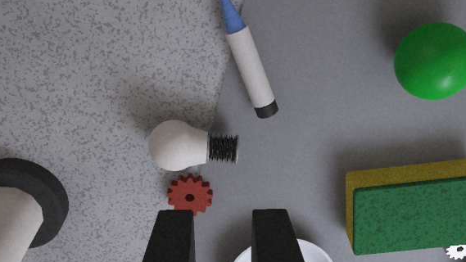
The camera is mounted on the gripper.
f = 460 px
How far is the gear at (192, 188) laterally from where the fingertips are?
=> Around 2.7 cm left.
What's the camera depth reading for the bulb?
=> 37.0 cm.
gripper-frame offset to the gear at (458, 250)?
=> Move 23.2 cm right, 21.0 cm down and 25.5 cm forward.
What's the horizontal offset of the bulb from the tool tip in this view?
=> Looks like 2.7 cm left.
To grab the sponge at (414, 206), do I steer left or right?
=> Looks like right.
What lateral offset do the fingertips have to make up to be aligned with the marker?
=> Maybe 2.0 cm right.
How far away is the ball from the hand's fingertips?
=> The fingertips are 25.5 cm from the ball.
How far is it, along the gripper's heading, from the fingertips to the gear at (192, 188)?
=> 25.7 cm more.
